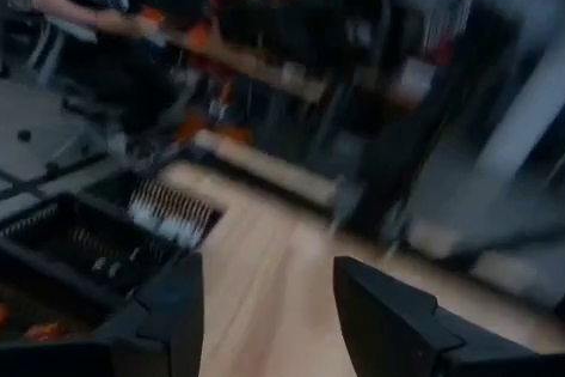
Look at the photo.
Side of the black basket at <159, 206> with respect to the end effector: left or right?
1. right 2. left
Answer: 2.
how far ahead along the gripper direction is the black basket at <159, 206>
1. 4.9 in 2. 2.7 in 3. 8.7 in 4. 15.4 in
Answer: 4.
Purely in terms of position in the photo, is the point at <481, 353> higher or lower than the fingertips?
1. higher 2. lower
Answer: 2.
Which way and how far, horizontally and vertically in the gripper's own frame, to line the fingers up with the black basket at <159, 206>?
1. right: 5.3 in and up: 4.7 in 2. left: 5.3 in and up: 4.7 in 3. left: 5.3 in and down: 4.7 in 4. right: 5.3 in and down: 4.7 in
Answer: 3.
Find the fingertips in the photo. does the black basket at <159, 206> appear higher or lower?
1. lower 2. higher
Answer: 2.
